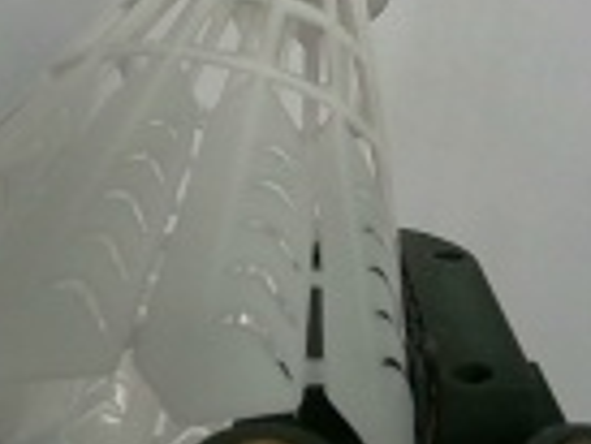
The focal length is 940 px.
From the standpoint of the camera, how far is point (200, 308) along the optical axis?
89 mm

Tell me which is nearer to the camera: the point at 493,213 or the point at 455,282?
the point at 455,282

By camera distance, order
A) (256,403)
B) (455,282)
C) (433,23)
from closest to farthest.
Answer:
(256,403), (455,282), (433,23)

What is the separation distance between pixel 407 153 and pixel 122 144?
146 millimetres

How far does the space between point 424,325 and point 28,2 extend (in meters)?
0.160

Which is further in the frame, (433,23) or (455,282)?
(433,23)

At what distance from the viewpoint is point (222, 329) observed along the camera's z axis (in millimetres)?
88

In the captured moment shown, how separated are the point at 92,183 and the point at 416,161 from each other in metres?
0.149

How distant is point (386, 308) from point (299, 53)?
0.029m

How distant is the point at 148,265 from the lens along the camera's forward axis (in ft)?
0.298

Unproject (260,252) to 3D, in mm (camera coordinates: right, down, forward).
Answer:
(-3, 3, 92)

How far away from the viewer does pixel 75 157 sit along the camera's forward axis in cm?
9.5

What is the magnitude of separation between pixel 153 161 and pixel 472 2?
0.162 meters

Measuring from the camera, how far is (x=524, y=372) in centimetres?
8.7

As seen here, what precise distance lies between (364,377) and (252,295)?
0.013m

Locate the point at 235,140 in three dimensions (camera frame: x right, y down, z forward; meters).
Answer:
(-0.006, -0.008, 0.095)

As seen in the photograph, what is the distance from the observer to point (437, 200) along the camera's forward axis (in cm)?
23.4

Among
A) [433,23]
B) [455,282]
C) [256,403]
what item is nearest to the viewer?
[256,403]

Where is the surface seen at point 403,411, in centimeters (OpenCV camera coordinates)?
(1.0, 1.8, 8.6)

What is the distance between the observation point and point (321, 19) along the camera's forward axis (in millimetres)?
99

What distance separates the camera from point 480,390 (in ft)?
0.274

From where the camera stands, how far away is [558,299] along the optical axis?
23.8cm
